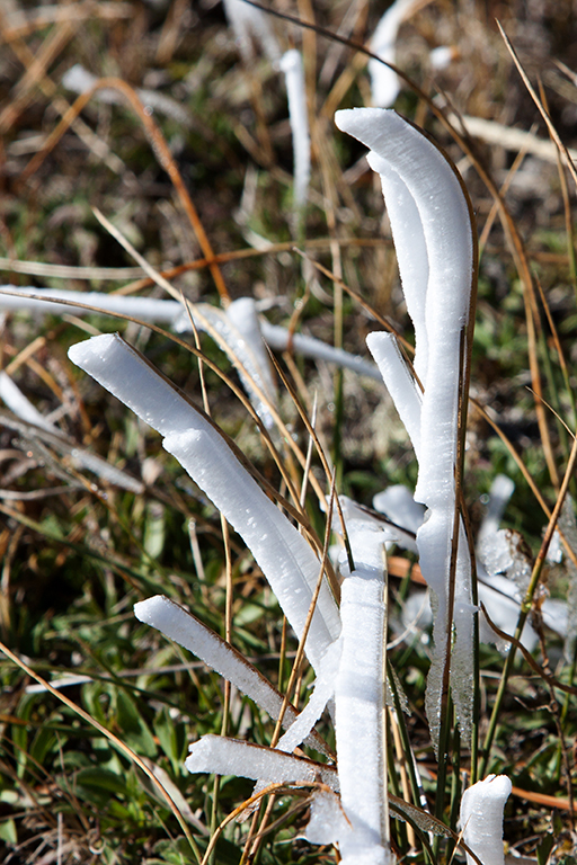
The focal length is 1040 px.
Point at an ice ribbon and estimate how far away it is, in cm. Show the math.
Pixel: (438, 365)
Edge pixels: (393, 113), (465, 734)
Size in pixels = sqrt((465 - 393)**2 + (734 - 113)**2) = 625 px
Real size ~ 11.5 cm
Distance from the camera = focal length * real size / size in pixels = 1040 * 11.5 / 625 = 19.1 cm
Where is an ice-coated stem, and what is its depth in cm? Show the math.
Pixel: (220, 483)
Edge pixels: (100, 337), (339, 632)
Size in pixels = sqrt((339 - 100)**2 + (632 - 337)**2) = 380 px
Real size ~ 6.9 cm
Distance from the camera = focal length * real size / size in pixels = 1040 * 6.9 / 380 = 18.9 cm
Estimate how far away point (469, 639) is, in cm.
20.5
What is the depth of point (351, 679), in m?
0.18
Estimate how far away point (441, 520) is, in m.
0.20
